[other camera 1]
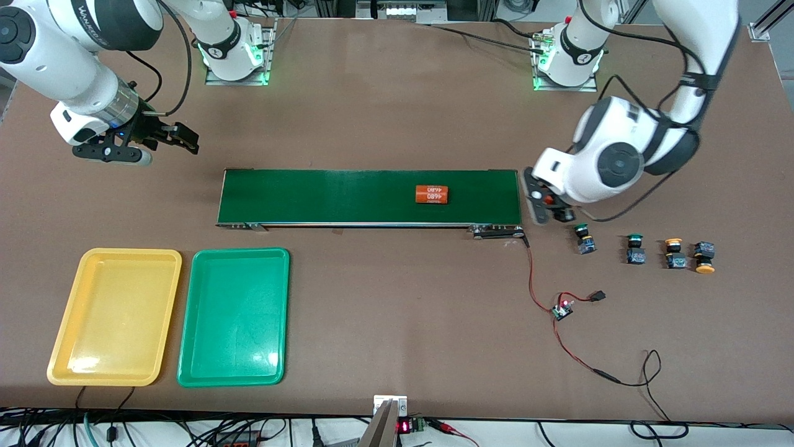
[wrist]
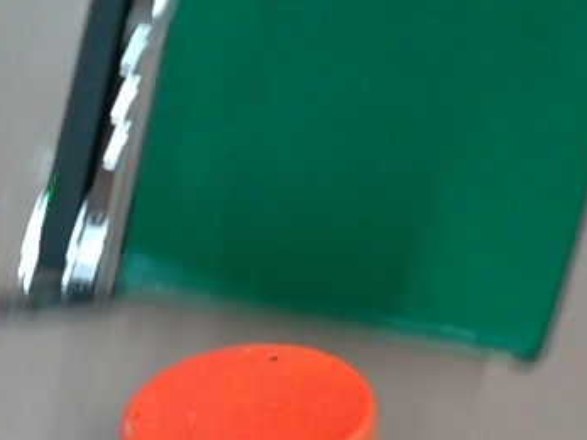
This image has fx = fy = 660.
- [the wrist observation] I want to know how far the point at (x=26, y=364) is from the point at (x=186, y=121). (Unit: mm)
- 134mm
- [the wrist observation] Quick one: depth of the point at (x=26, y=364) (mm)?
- That's 265mm.
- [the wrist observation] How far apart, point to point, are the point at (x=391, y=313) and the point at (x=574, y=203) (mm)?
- 74mm
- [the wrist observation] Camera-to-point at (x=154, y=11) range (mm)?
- I'd estimate 197mm.
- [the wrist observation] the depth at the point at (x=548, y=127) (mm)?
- I'd estimate 221mm.
